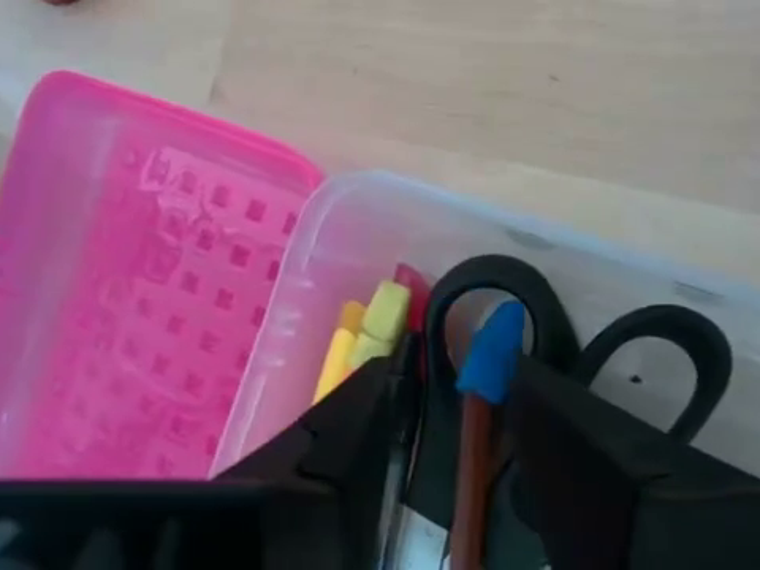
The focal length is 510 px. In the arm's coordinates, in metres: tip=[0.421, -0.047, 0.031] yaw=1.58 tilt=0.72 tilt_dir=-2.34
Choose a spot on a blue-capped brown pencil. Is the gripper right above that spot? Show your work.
Blue-capped brown pencil: pixel (488, 357)
Where the gripper would land: (464, 372)
Error right in the image ≈ 0.005 m
Error up in the image ≈ 0.003 m
Image right, in the arm's axes = (cos(yaw), sin(yaw)) = (cos(1.58), sin(1.58)) = (-0.009, 1.000)
Image up, in the arm's axes = (-sin(yaw), cos(yaw)) = (-1.000, -0.009)
Move = error right × image right + error up × image up = 0.005 × (-0.009, 1.000) + 0.003 × (-1.000, -0.009) = (-0.003, 0.005) m
Target = tip + move = (0.421, -0.047) + (-0.003, 0.005) = (0.418, -0.042) m
Length of the move = √((-0.003)² + 0.005²) = 0.006 m
Lined up (within 0.02 m)? 0.006 < 0.02, so yes
